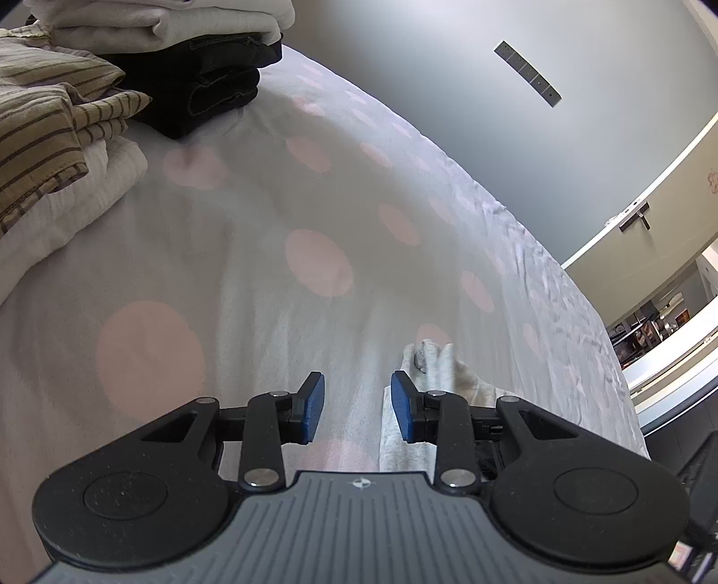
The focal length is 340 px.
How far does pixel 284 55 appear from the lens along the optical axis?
70.7 cm

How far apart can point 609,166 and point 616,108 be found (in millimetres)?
369

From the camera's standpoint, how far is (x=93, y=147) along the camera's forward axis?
13.9 cm

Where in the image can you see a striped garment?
(50, 134)

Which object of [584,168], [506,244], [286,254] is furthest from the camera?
[584,168]

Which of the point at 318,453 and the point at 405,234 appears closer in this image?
the point at 318,453

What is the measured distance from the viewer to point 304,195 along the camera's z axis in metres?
0.346

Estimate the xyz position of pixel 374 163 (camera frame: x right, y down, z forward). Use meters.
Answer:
(0.022, -0.226, 0.522)

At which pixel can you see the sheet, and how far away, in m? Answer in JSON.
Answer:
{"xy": [225, 268], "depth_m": 0.232}

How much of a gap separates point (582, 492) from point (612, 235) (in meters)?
2.183

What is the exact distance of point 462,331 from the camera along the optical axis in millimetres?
382

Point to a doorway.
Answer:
(663,315)

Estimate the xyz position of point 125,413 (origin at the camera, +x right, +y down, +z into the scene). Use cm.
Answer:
(-12.5, 6.0, 13.8)

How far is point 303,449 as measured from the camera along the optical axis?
192 millimetres

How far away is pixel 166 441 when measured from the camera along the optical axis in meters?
0.073

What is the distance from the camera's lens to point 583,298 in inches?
44.96

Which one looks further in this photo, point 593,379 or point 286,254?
point 593,379

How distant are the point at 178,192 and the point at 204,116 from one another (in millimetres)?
119

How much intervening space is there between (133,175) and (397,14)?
70.25 inches

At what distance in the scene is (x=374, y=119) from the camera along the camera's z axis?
28.22 inches
